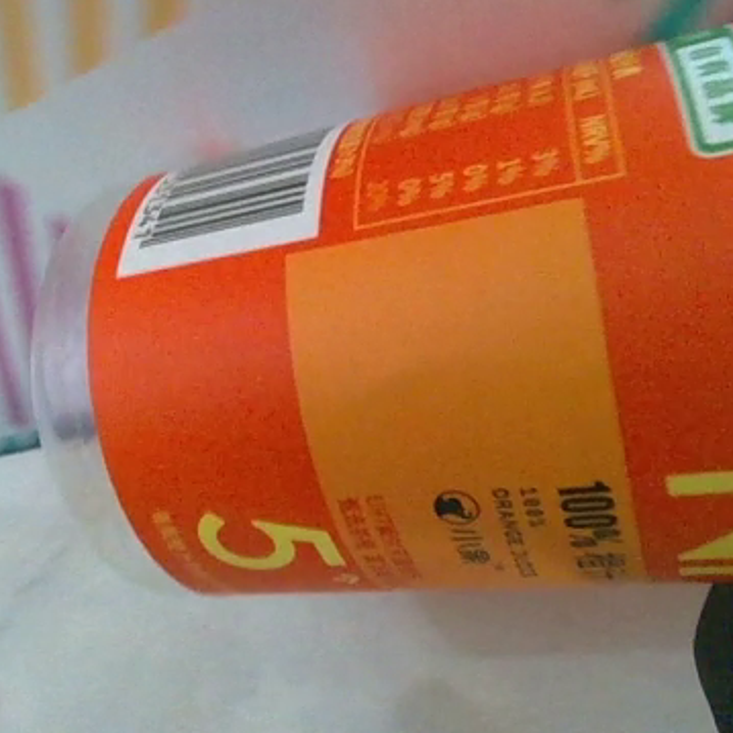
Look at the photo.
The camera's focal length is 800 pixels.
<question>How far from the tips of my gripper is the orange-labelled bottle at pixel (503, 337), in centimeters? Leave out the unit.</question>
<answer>4.4</answer>
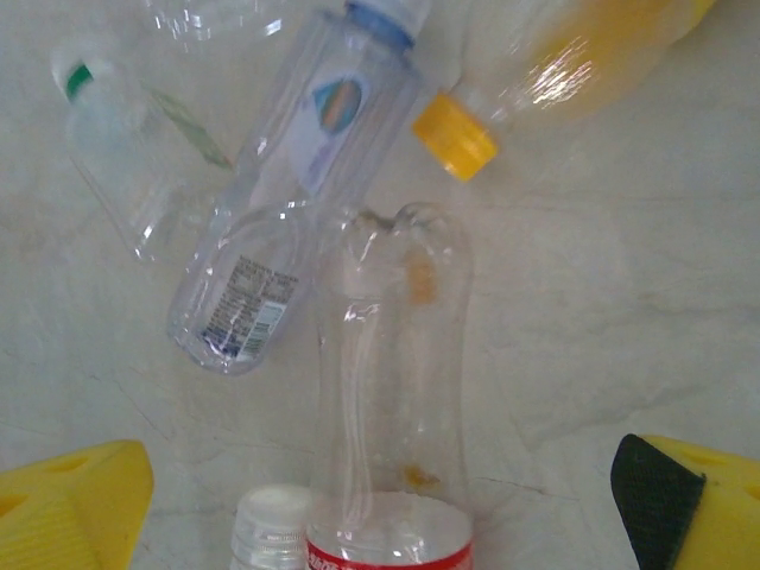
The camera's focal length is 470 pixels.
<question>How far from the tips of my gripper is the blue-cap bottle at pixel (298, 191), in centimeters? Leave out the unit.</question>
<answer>12.3</answer>
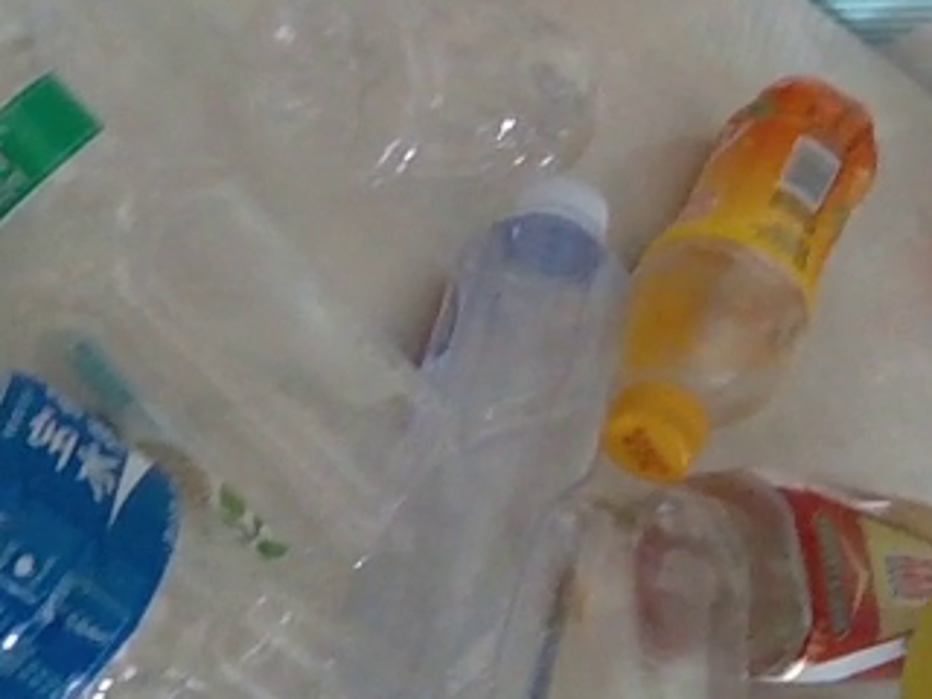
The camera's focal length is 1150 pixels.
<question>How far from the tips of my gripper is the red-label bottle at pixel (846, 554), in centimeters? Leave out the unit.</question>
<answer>31.5</answer>
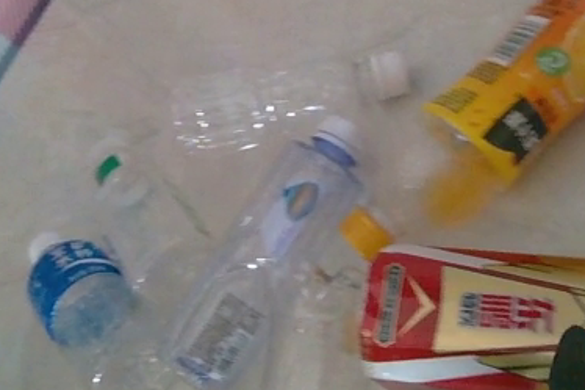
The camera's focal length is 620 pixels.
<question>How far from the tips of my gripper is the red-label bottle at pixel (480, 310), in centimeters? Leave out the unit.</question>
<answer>19.8</answer>
